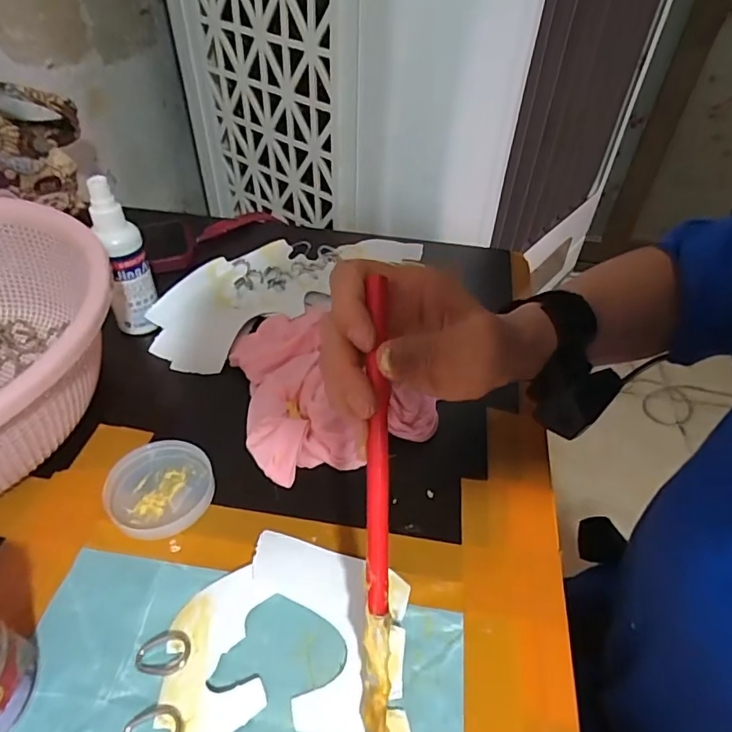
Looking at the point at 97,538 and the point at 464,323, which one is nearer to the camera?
the point at 464,323

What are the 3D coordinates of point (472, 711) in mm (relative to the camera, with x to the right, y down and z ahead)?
(53, 172, 255)

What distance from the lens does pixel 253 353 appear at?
405 millimetres

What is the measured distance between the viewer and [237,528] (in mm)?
324

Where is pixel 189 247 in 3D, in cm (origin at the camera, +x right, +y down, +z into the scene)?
(-19.0, -12.9, 55.5)

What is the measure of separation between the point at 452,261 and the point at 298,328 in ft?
0.78

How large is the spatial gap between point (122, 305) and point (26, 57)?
0.43 metres

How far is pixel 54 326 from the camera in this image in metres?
0.44

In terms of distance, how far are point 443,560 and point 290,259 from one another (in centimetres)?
33.9

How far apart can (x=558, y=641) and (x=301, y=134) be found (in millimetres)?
674

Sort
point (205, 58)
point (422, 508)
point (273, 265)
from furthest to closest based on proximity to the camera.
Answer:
point (205, 58)
point (273, 265)
point (422, 508)

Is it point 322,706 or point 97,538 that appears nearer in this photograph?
point 322,706

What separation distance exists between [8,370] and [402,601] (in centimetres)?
35.1

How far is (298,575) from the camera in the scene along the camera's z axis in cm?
29.9

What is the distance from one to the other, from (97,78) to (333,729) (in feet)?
2.82

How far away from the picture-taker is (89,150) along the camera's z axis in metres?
0.74

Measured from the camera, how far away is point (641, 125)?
4.249ft

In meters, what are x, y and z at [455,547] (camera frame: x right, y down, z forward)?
(0.056, 0.113, 0.319)

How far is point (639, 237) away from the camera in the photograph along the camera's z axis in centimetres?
153.7

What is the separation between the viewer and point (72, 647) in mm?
273

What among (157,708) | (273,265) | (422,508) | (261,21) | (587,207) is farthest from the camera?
(587,207)

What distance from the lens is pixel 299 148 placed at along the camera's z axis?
736 mm

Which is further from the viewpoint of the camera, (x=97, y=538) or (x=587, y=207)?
(x=587, y=207)
